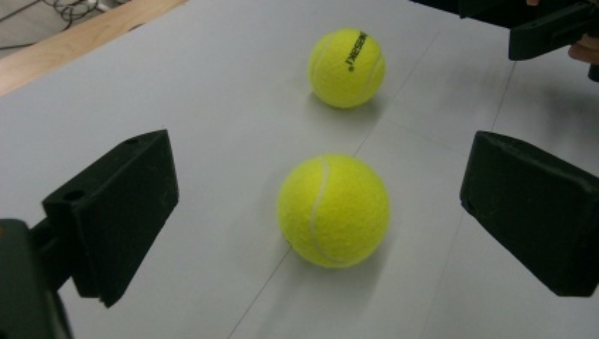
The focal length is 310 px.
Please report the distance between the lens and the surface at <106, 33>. 388 mm.
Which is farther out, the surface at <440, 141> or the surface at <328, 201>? The surface at <440, 141>.
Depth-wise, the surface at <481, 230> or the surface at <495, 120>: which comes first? The surface at <481, 230>.
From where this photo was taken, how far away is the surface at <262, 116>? 276 mm.
